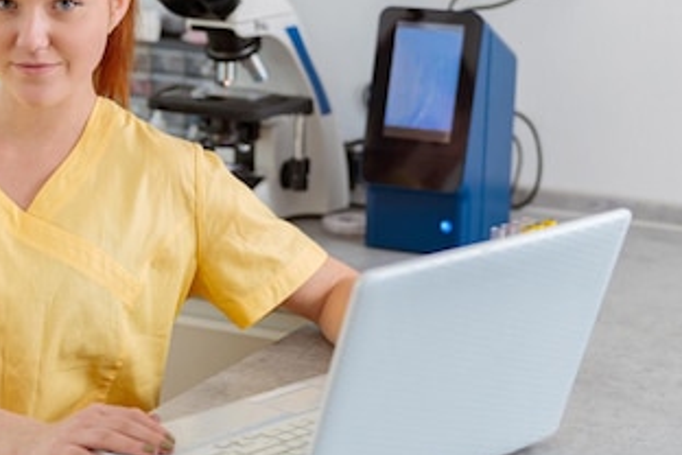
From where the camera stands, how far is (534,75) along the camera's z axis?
2.80 meters

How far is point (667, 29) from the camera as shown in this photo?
271cm

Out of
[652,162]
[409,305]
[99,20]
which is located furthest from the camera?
[652,162]

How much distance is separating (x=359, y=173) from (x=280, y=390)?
996 mm

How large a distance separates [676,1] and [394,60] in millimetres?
454

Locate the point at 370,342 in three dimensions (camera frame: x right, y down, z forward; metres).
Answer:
(0.02, 0.09, 1.46)

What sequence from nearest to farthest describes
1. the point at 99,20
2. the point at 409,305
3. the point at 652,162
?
the point at 409,305 → the point at 99,20 → the point at 652,162

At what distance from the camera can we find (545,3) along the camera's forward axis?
277 cm

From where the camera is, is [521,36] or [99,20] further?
[521,36]

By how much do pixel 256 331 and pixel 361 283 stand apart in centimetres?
96

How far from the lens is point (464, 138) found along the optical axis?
2482 millimetres

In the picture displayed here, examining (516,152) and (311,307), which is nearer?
(311,307)

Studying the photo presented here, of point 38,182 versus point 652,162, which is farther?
point 652,162

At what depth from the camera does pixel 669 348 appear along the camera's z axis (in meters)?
2.15

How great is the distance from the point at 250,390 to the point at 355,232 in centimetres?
73

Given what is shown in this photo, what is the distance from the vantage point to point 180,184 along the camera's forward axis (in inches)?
78.0

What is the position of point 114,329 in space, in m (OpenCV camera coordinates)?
(-0.24, 0.11, 1.92)

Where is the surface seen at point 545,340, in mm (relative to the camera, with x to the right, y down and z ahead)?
(190, 105, 1702)

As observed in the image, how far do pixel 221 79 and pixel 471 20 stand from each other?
394 millimetres

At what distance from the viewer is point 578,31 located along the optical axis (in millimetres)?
2762

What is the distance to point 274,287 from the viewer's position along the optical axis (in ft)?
6.68

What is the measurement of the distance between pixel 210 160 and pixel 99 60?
0.55 feet

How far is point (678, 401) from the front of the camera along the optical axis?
1956 millimetres
